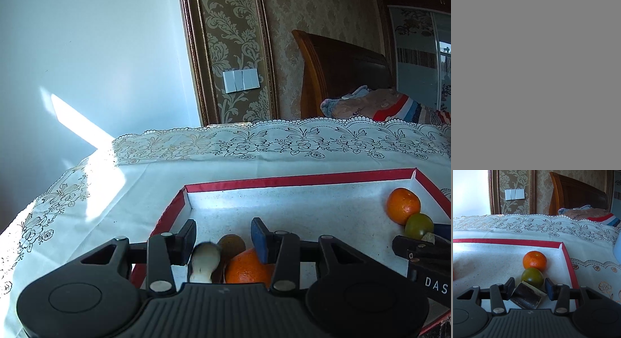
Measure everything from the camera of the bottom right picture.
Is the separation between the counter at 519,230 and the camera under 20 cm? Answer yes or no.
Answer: no
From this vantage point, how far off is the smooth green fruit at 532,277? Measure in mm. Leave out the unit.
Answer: 140
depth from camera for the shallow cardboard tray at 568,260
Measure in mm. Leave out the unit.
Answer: 183
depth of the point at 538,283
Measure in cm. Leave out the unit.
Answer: 13.7
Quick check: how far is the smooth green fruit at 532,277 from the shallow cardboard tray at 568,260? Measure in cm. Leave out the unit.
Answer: 7.7
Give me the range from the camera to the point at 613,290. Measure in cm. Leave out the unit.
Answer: 15.8
